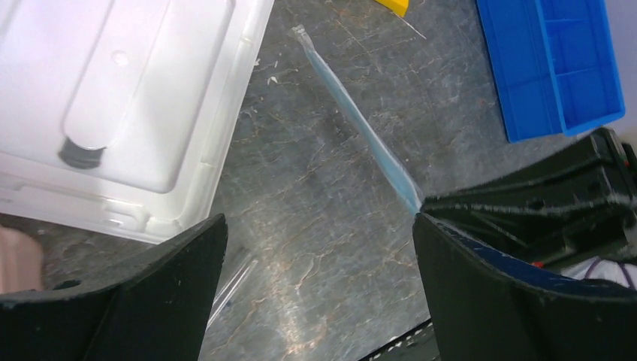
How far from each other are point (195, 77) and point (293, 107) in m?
0.103

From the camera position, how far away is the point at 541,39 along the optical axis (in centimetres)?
43.8

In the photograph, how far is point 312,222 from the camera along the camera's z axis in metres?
0.358

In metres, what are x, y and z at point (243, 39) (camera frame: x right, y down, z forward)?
(-0.080, -0.141, 0.321)

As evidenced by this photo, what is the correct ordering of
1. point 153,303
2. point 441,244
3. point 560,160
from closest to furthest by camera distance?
point 153,303, point 441,244, point 560,160

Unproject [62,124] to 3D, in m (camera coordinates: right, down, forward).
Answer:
(-0.212, -0.046, 0.261)

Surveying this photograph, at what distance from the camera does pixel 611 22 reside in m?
0.571

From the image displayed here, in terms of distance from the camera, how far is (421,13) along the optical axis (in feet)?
1.491

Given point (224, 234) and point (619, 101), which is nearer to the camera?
point (224, 234)

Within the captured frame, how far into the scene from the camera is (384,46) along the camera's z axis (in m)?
0.421

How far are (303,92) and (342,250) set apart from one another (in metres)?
0.183

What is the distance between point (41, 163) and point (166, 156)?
89 mm

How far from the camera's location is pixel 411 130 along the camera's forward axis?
43.1 cm

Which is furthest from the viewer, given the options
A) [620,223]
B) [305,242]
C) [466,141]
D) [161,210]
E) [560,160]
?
[466,141]

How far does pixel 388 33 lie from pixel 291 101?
6.89 inches

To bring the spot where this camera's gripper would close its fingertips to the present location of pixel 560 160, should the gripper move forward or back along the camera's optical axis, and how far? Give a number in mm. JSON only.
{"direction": "forward", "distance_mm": 69}

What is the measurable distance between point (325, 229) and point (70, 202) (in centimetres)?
23.4

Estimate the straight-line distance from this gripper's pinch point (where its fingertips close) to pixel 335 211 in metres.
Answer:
0.223

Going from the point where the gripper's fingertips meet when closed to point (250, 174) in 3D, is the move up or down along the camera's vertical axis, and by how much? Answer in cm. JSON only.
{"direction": "up", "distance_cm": 2.6}

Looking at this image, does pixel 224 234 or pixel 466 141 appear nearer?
pixel 224 234

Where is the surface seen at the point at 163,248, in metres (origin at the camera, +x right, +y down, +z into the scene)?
(-0.050, 0.021, 0.101)

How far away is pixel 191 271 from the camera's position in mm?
108

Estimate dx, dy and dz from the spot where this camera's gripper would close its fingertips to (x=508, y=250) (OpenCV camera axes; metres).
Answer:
(0.146, 0.035, 0.102)

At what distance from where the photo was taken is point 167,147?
0.294 metres

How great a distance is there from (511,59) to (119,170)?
53.0 cm

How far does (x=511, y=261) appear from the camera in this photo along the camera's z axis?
0.090m

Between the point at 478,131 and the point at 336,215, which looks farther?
the point at 478,131
